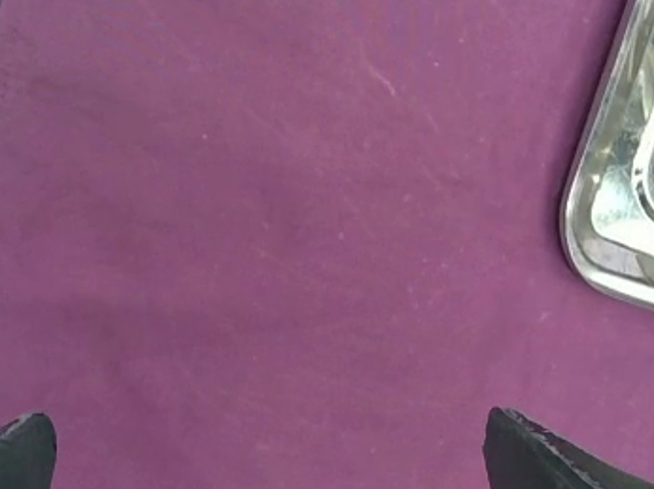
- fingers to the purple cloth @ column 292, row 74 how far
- 0.15 meters
